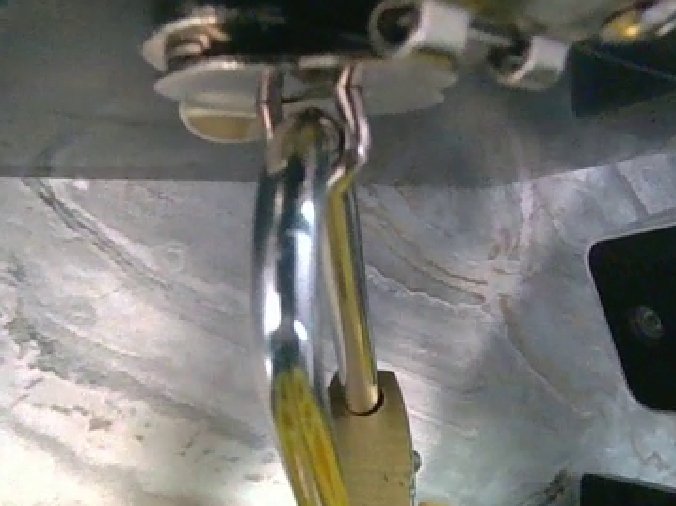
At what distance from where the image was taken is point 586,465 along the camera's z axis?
0.19 metres

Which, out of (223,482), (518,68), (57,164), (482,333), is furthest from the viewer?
(482,333)

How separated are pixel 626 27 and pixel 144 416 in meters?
0.08

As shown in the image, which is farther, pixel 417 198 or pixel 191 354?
pixel 417 198

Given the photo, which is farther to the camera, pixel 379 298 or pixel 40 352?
pixel 379 298

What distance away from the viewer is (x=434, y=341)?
151 mm

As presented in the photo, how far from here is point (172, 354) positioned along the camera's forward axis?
108mm

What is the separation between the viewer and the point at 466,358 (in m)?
0.16

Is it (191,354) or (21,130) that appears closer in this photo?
(21,130)

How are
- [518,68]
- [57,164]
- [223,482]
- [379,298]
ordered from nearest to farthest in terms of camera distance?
1. [518,68]
2. [57,164]
3. [223,482]
4. [379,298]

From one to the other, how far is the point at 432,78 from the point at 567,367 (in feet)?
0.47

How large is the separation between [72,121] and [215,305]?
0.05 metres

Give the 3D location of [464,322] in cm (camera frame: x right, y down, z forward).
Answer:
(2.7, 1.5, 15.9)

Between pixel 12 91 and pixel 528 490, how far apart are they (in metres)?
0.15

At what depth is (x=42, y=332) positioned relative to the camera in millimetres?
95

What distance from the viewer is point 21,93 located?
0.212ft

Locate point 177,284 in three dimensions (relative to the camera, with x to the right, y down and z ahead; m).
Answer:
(-0.024, 0.005, 0.110)

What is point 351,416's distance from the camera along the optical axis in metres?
0.08

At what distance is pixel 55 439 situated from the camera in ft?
0.31

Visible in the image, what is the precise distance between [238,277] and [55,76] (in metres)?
0.06

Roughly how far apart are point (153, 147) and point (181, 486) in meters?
0.05

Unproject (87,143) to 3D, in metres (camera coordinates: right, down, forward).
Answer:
(-0.028, -0.012, 0.084)

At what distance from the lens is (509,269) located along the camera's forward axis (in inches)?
6.82
